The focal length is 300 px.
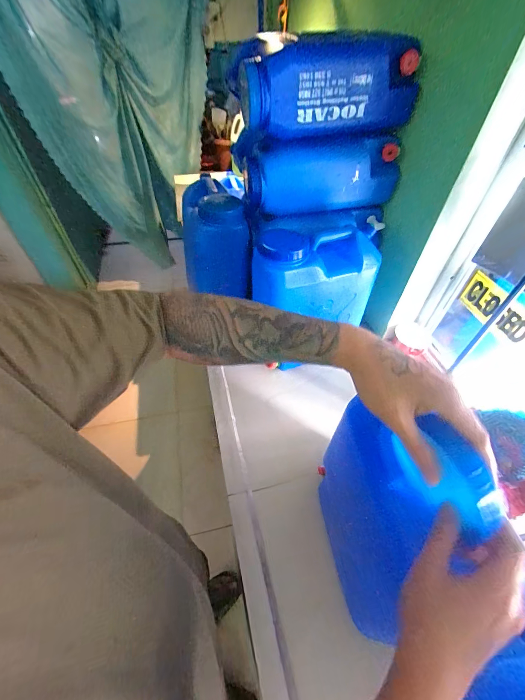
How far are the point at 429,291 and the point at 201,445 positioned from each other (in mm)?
1180

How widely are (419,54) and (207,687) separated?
1.19 m

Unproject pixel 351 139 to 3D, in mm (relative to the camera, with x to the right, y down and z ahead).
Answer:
(231, -546, 776)

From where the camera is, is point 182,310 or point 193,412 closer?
point 182,310

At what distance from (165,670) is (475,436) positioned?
1.093ft

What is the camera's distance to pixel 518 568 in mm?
229

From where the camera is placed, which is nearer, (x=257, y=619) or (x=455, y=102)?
(x=257, y=619)

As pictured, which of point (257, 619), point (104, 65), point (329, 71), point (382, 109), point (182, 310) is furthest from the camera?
point (104, 65)

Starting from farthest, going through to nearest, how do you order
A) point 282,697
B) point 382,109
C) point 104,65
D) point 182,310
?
1. point 104,65
2. point 382,109
3. point 282,697
4. point 182,310

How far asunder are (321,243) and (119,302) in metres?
0.59

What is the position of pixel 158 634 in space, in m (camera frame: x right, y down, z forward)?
(-0.094, 0.256, 0.270)

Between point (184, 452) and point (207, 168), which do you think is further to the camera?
point (207, 168)

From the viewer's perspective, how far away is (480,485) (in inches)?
9.94

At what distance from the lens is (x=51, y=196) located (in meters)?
1.59

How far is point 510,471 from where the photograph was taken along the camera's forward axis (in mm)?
739

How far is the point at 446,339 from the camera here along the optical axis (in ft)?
3.53

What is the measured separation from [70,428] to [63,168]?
1743 millimetres

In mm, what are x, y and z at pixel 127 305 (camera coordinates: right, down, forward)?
(-143, -47, 317)

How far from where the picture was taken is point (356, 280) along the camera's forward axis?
78.0 centimetres

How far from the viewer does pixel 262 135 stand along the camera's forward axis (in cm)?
76.4

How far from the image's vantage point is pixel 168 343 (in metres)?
0.34

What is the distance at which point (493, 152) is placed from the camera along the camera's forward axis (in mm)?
640

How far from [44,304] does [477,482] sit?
389mm
